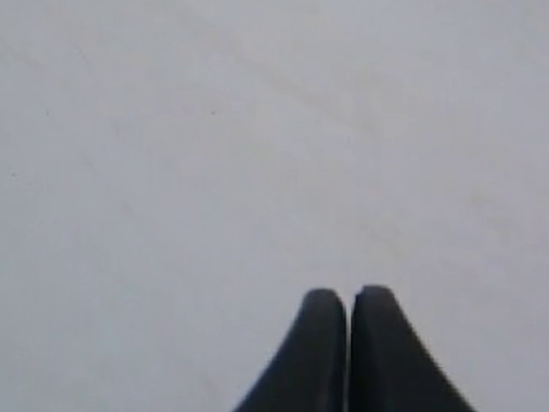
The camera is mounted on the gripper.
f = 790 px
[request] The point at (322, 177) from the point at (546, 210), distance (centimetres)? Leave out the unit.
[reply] 9
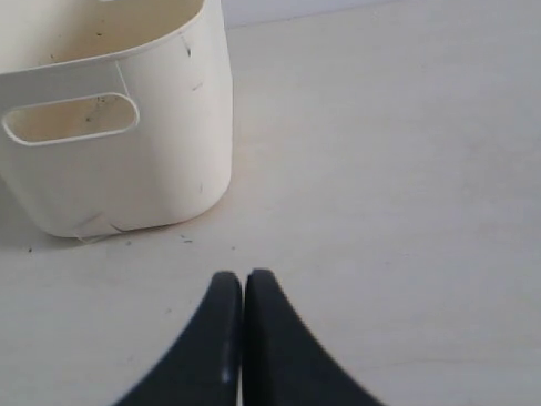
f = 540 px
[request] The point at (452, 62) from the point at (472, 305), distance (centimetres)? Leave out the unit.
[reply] 28
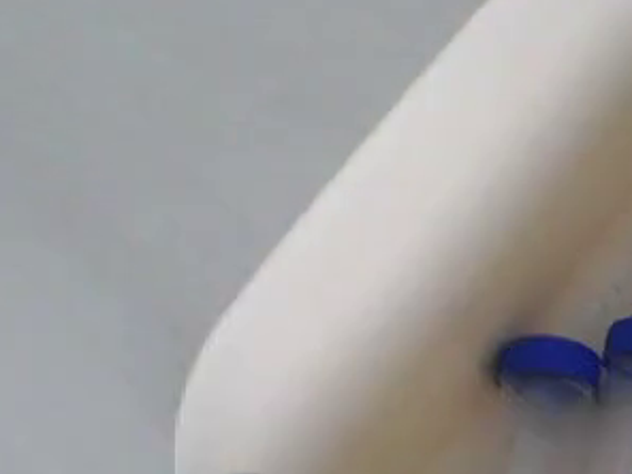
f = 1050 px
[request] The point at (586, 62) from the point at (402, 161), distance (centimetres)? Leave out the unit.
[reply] 8
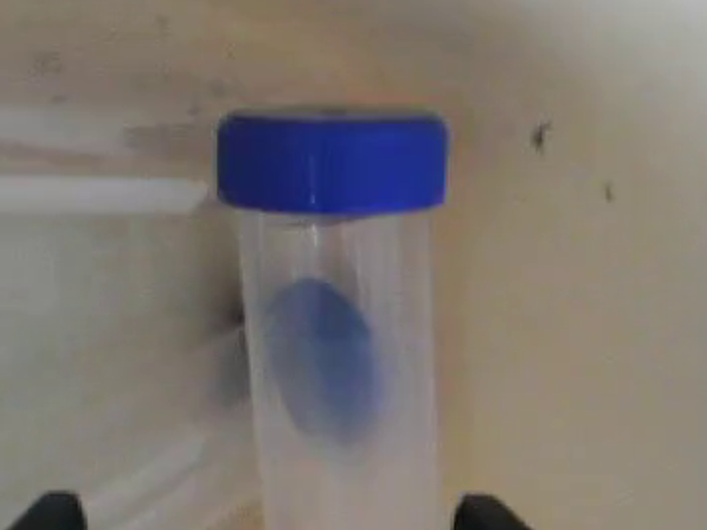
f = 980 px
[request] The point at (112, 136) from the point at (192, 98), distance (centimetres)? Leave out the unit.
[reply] 2
